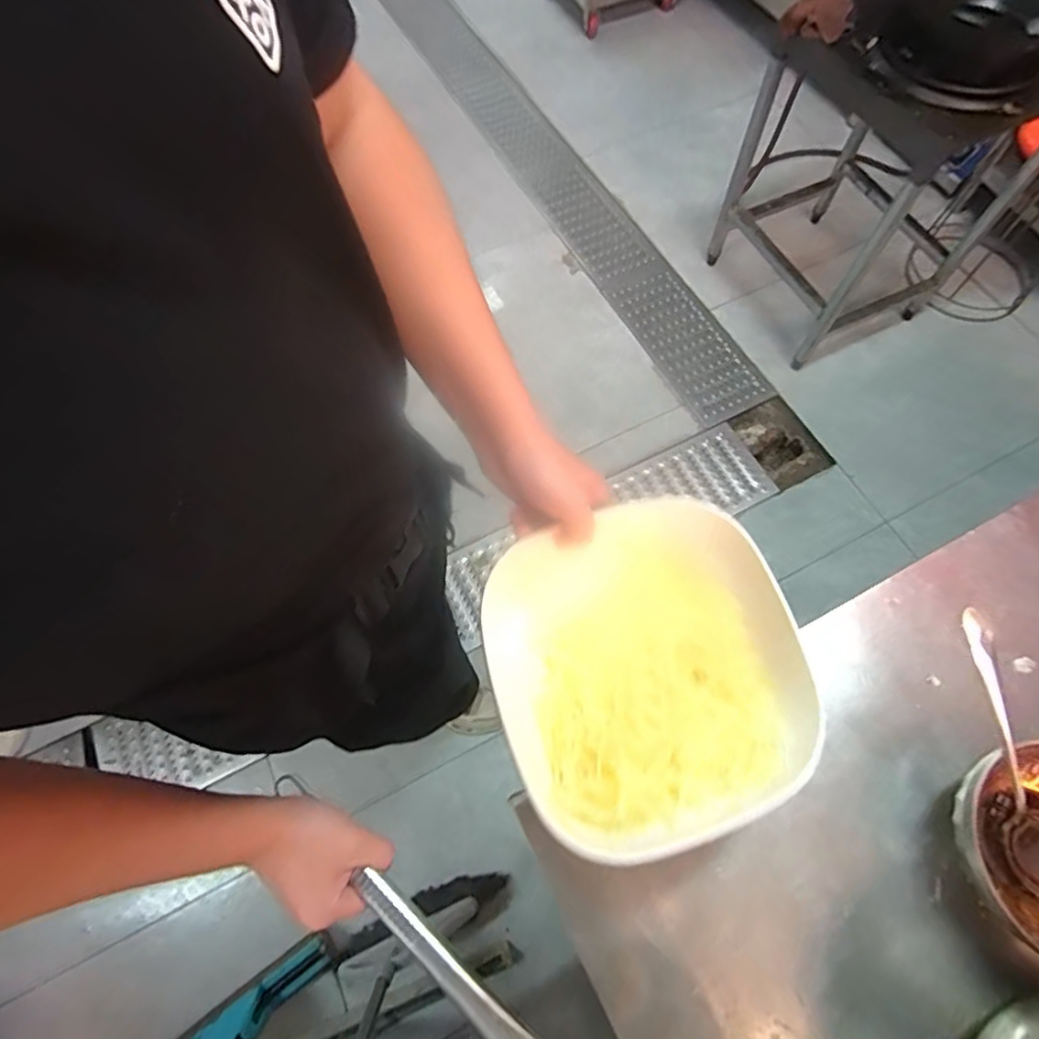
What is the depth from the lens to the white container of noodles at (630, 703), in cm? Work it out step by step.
Edge pixels: (600, 510), (711, 841)
Physical size across the view ≈ 28.8 cm
Size in the image = √((711 − 600)² + (841 − 510)²) = 349 px
Focal length ≈ 590 px
Distance = focal length × physical size / size in the image = 590 × 28.8 / 349 = 48.7 cm
